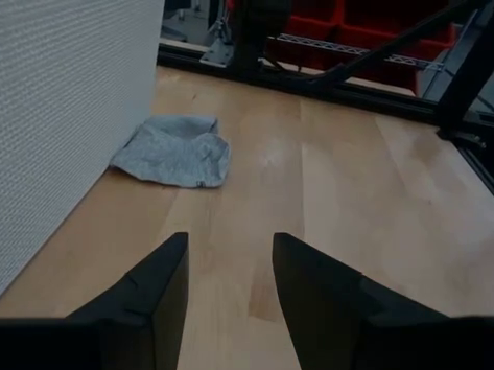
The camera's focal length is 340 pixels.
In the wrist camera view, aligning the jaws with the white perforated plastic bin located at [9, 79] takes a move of 112 mm left and 50 mm up.
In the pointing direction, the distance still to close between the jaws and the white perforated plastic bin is 89 mm.
